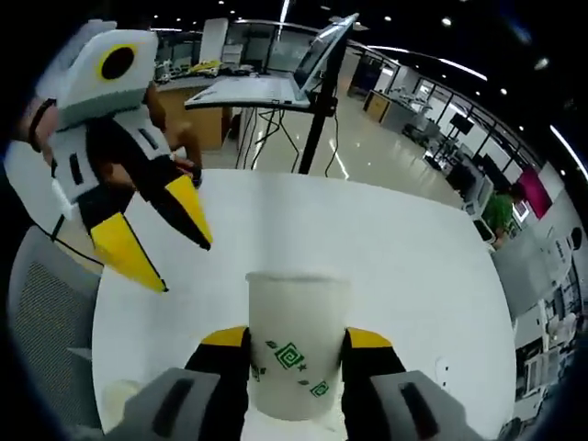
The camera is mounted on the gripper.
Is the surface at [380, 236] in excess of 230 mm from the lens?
yes

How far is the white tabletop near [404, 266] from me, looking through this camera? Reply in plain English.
The white tabletop near [404, 266] appears at a camera distance of 344 mm.

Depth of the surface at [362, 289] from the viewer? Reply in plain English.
Looking through the camera, the surface at [362, 289] is about 293 mm away.

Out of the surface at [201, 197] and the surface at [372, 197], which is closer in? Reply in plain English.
Of the surface at [201, 197] and the surface at [372, 197], the shallower in depth is the surface at [201, 197].

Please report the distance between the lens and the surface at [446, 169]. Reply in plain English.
As far as I can tell, the surface at [446, 169] is 3060 mm from the camera.

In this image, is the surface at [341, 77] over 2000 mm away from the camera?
yes

